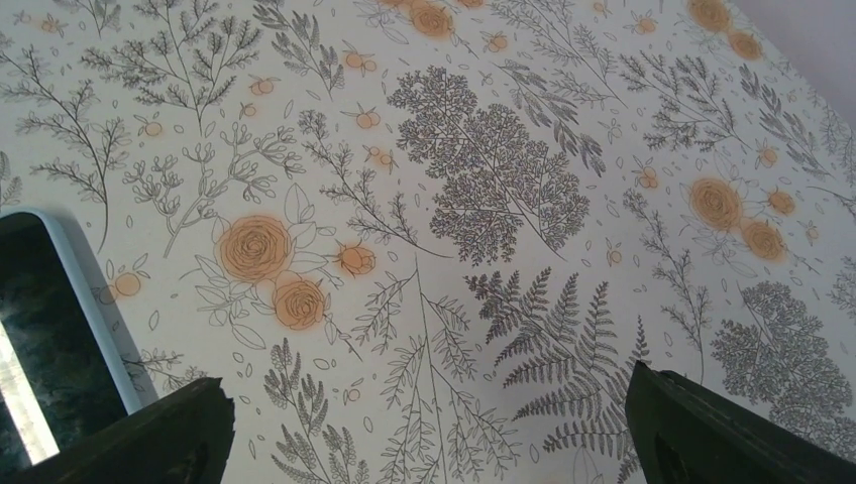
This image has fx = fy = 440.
Operator: Which way sideways should the light blue case at (120, 377) move so that it sits halfway across the photo horizontally?
Robot: right
Operator: The phone at (67, 388) must be brought in line with the gripper. Does it move left or right in the image?
Robot: right
Operator: After the gripper moves 60 mm in its pointing direction, are the fingertips short of the point level with the phone at (67, 388)?
Robot: yes
